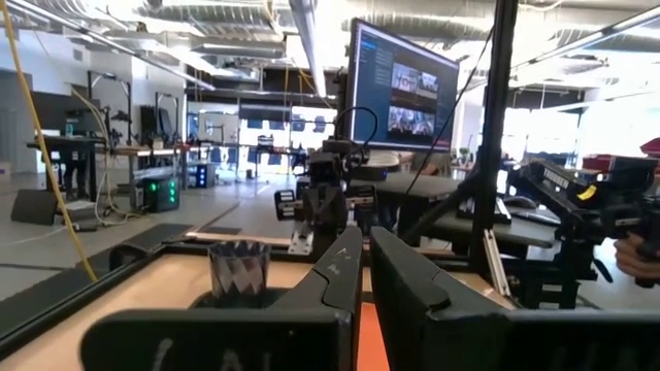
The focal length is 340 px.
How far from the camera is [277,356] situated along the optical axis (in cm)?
3.6

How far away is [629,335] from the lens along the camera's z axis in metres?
0.04

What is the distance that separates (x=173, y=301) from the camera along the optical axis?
554 millimetres

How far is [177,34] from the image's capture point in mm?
5490

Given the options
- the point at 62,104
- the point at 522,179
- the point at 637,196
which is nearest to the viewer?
the point at 637,196

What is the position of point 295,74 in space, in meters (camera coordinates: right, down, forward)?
(-0.685, -2.109, 6.159)

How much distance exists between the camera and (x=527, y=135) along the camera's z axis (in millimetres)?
5348

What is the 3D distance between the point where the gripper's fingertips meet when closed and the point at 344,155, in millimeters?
577

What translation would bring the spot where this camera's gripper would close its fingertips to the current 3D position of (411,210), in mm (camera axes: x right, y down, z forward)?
(242, 51, 949)

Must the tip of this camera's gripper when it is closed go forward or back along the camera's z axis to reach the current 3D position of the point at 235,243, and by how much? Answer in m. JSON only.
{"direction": "forward", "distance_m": 0.422}

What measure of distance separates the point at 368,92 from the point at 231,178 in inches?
213.50

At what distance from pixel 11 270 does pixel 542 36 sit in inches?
237.97

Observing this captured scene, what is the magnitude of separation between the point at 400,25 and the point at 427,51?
359.1 cm

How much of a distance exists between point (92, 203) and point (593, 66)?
24.167 feet

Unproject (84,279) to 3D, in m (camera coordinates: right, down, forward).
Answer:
(-1.857, 0.681, 2.465)

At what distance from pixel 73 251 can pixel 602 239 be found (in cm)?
374.0

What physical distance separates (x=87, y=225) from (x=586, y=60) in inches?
283.19

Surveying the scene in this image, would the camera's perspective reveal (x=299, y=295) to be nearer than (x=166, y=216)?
Yes

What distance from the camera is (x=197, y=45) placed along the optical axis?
5544 mm

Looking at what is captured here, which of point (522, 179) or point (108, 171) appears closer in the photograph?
point (522, 179)

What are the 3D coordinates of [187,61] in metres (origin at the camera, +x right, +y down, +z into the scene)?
(-2.532, -2.222, 5.773)

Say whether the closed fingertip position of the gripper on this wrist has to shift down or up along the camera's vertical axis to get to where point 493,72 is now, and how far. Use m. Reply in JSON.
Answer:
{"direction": "up", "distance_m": 0.274}

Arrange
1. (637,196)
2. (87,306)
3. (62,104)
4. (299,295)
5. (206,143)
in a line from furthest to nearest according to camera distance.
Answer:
(206,143), (62,104), (637,196), (87,306), (299,295)

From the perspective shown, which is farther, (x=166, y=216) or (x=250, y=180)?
(x=250, y=180)

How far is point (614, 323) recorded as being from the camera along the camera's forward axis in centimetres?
3.4

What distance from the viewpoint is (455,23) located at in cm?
453.3

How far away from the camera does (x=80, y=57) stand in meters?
5.41
